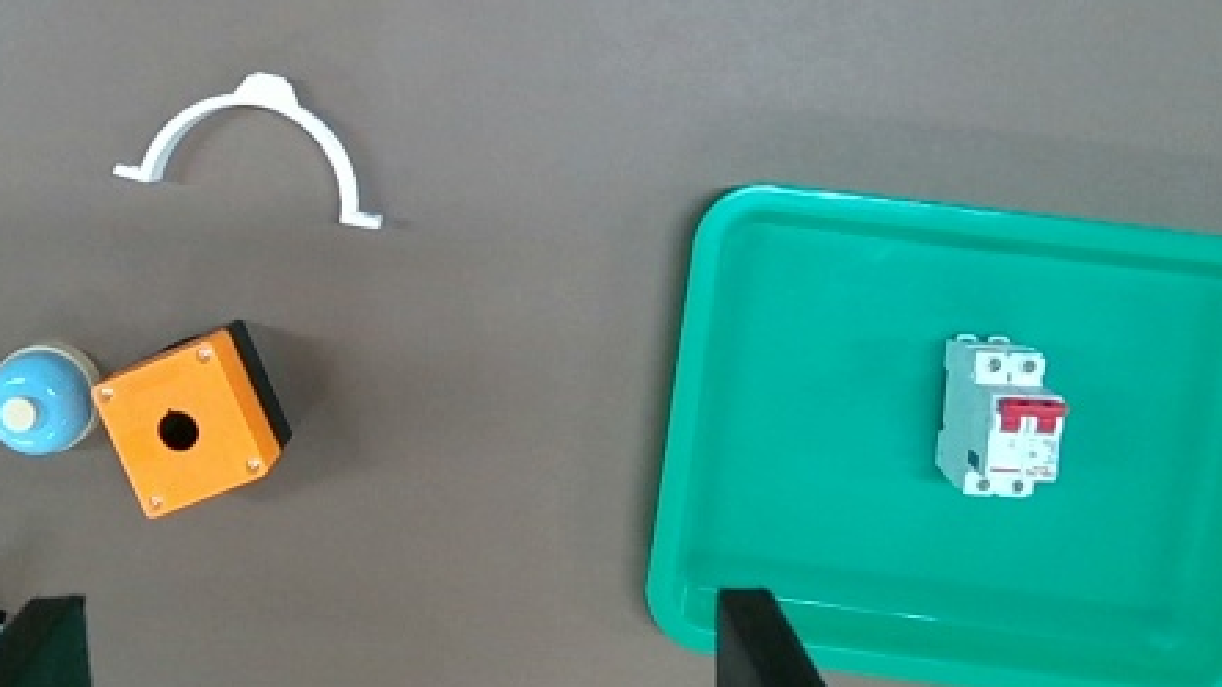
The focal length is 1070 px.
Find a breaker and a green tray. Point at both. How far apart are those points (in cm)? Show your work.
Breaker: at (1002, 412), depth: about 52.8 cm
Green tray: at (1113, 589), depth: about 60.3 cm
Offset in the image plane: about 15.3 cm
Depth offset = 60.3 - 52.8 = 7.5 cm
Straight-line distance = sqrt(offset in the image plane^2 + depth offset^2) = sqrt(15.3^2 + 7.5^2) = 17.0 cm
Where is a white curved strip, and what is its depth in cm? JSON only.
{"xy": [266, 92], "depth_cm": 59.0}
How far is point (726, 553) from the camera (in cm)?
61.6
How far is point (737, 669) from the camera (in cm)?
13.4
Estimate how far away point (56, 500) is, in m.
0.640
